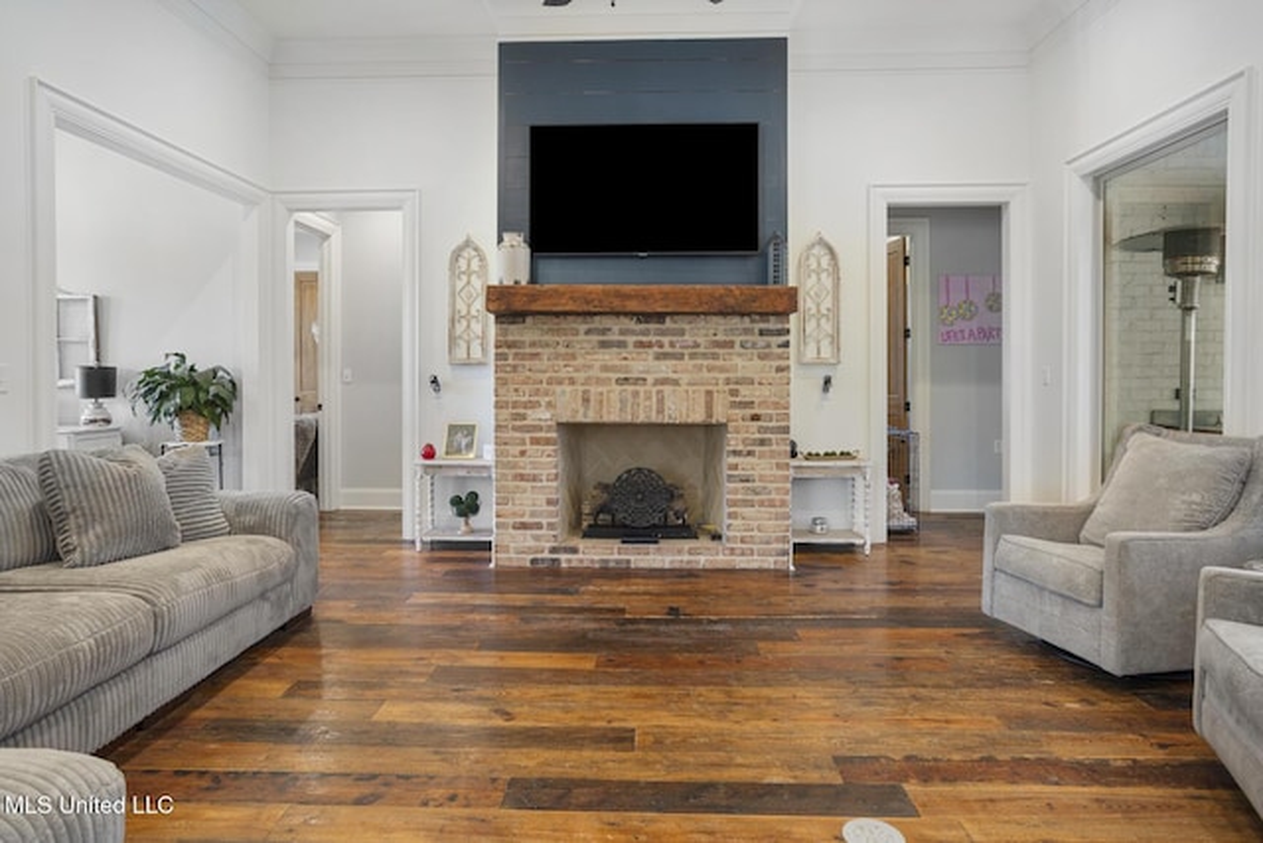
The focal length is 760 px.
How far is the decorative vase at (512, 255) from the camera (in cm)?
432.4
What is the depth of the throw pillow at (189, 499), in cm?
299.0
